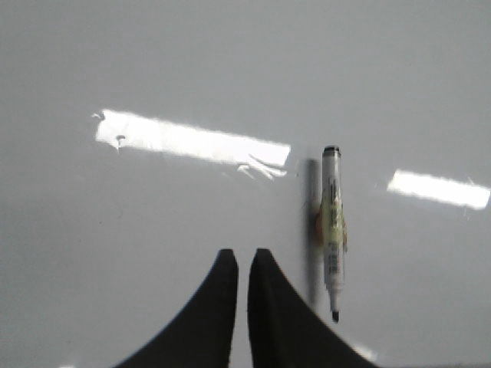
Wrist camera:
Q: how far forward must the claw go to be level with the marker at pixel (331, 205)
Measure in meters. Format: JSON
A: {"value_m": 0.165}
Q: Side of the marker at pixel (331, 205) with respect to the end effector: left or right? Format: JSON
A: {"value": "right"}
